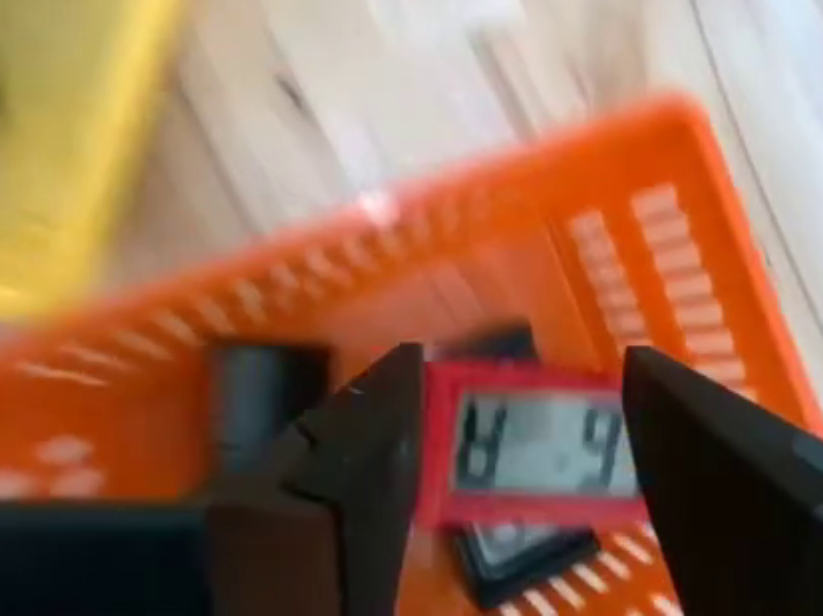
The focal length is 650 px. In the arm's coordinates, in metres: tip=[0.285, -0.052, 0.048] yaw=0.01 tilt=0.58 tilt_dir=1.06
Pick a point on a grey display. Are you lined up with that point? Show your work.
Grey display: at (545, 442)
Going straight down, the gripper lands at: (465, 367)
Gap right in the picture ≈ 0.020 m
Gap up in the picture ≈ -0.017 m
Picture right, in the arm's axes = (cos(yaw), sin(yaw)) = (cos(0.01), sin(0.01)) = (1.000, 0.010)
Picture up, in the arm's axes = (-sin(yaw), cos(yaw)) = (-0.010, 1.000)
Move = gap right · picture right + gap up · picture up = 0.020 · (1.000, 0.010) + (-0.017) · (-0.010, 1.000) = (0.020, -0.017) m
Target = tip + move = (0.285, -0.052) + (0.020, -0.017) = (0.305, -0.069) m
Distance to move = √(0.020² + (-0.017)²) = 0.026 m
Lined up (within 0.02 m)? 0.026 ≥ 0.02, so no
